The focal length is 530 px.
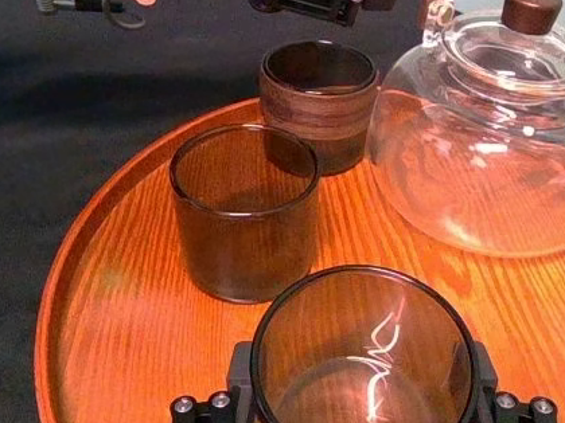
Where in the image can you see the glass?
[363,368]

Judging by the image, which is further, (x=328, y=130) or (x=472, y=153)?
(x=328, y=130)

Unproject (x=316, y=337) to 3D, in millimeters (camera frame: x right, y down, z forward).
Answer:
(13, 47, 197)

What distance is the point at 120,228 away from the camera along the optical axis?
0.960 feet

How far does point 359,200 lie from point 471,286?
84mm

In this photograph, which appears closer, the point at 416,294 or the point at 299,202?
the point at 416,294

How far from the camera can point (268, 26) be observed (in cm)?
50.9

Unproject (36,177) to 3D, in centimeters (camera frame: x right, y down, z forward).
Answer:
(-14.7, -2.0, 33.5)

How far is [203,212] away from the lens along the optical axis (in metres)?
0.218

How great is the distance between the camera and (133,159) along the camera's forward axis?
32.1 cm

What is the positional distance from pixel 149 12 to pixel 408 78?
34.3 centimetres

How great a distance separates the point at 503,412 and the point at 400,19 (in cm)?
45.6

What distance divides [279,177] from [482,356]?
0.475 ft

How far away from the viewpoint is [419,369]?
0.626ft

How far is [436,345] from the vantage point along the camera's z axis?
181 millimetres

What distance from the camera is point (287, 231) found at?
0.749 feet

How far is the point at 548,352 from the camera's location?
0.230m
